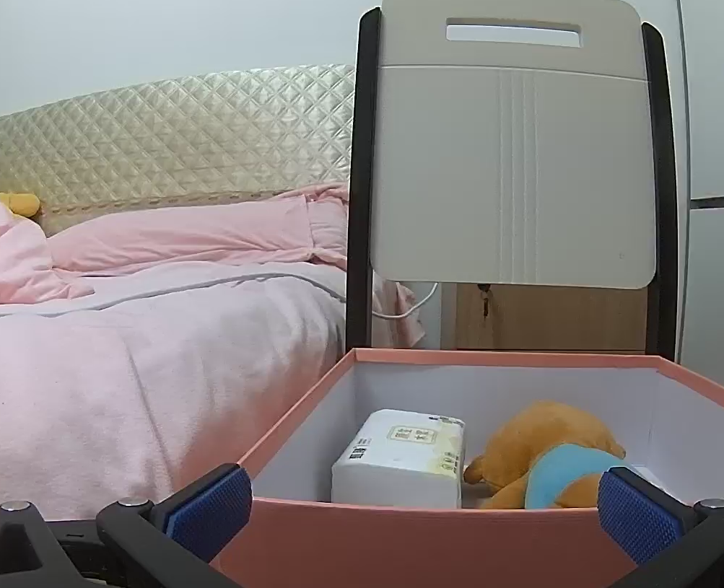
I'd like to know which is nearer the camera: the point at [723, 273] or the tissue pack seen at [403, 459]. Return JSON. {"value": "tissue pack seen at [403, 459]"}
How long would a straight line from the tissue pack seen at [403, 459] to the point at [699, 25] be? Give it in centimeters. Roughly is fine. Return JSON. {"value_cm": 146}
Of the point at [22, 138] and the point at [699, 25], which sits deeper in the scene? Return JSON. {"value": "point at [22, 138]"}
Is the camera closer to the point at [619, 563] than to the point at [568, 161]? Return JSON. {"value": true}
